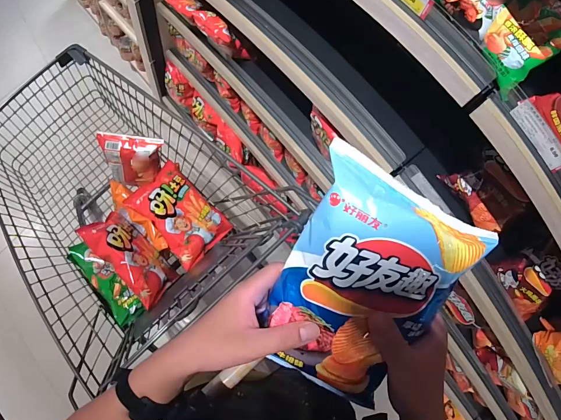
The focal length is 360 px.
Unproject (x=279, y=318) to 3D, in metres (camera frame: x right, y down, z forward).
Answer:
(-0.001, 0.099, 0.320)

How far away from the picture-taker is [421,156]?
2.146 feet

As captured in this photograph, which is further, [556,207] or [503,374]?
[503,374]

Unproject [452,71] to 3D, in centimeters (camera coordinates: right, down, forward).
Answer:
(20.9, -17.5, 38.8)

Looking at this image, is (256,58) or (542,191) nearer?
(542,191)

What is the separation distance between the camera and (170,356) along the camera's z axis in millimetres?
307

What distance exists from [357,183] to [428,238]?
74 millimetres

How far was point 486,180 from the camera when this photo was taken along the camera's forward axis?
573mm

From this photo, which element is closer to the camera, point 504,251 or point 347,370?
point 347,370

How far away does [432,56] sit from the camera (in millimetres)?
393

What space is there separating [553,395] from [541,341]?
7.41 inches

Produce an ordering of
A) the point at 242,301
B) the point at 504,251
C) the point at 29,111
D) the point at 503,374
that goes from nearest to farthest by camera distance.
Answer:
1. the point at 242,301
2. the point at 504,251
3. the point at 503,374
4. the point at 29,111

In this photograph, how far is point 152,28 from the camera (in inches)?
42.56

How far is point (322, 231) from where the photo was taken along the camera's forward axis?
297mm

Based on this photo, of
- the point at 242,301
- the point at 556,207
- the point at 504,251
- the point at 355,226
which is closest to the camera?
the point at 355,226

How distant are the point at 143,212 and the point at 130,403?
562 millimetres

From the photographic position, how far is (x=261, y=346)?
301 mm

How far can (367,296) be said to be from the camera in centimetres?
29.0

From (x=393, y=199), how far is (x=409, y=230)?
0.096ft

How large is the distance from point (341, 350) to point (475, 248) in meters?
0.149

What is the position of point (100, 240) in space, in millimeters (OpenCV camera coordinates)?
(-384, 59, 701)

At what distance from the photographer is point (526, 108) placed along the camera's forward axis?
347mm

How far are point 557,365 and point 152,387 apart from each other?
729 millimetres
